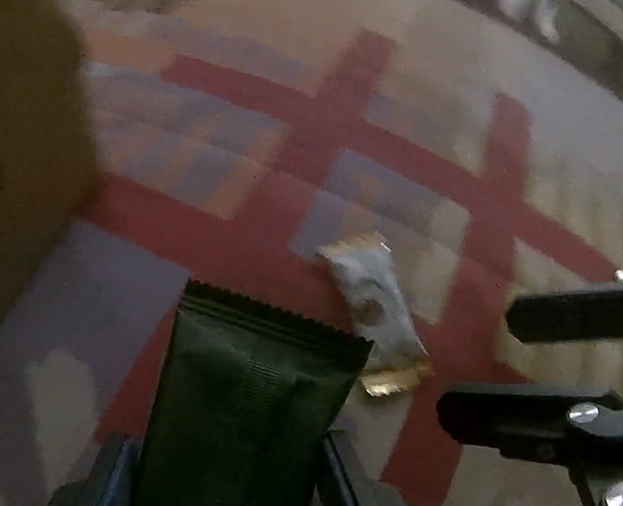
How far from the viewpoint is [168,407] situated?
0.360 ft

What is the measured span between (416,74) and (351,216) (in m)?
0.118

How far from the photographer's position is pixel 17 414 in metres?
0.127

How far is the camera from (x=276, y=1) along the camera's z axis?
276 mm

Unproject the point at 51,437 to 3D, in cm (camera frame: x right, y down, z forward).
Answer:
(-8.3, 5.8, 12.6)

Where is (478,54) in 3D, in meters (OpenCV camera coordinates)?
(0.116, -0.135, 0.284)

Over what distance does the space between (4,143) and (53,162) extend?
0.029 m

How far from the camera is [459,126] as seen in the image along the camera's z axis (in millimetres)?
236

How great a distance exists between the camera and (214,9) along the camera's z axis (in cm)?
26.2

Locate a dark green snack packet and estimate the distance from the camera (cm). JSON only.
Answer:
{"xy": [247, 385], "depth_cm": 11.6}

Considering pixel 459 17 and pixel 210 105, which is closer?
pixel 210 105

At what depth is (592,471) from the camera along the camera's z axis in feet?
0.230

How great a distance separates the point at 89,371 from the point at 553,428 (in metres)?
0.139

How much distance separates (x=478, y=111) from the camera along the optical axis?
247 millimetres

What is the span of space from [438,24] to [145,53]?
19.6 centimetres

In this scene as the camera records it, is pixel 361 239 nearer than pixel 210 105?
Yes

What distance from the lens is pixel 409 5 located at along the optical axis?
0.991 ft

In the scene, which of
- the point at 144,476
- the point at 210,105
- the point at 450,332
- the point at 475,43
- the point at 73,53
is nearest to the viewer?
the point at 144,476
